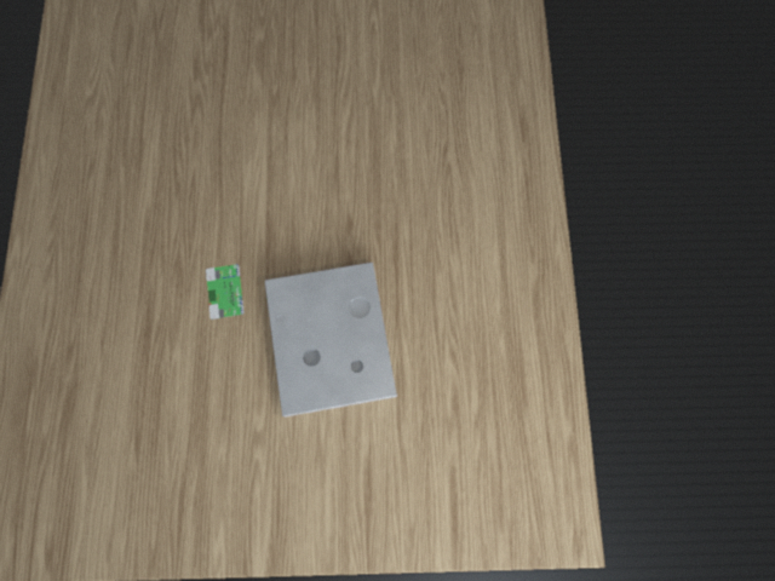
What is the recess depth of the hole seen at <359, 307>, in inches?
0.2 inches.
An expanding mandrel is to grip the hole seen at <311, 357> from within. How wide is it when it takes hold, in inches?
1.1 inches.
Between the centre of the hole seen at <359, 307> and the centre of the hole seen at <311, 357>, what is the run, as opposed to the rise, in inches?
4.2 inches.
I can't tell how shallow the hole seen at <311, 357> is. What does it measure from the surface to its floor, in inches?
0.9 inches.
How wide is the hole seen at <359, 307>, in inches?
1.3 inches.
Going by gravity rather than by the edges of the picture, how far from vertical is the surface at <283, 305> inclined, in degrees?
90°.
